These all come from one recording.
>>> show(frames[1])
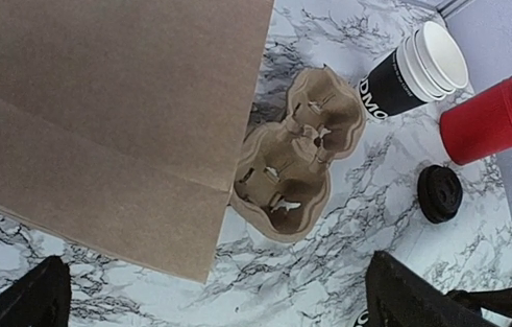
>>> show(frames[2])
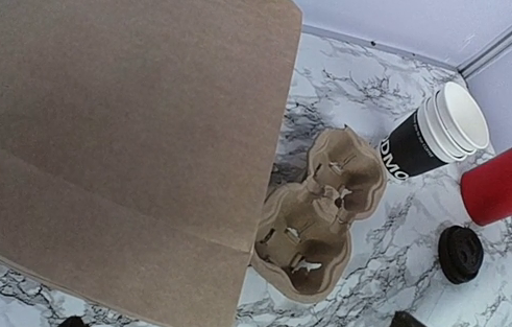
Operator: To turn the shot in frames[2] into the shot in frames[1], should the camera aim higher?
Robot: No.
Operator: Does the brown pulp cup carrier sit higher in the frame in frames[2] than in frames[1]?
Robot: No.
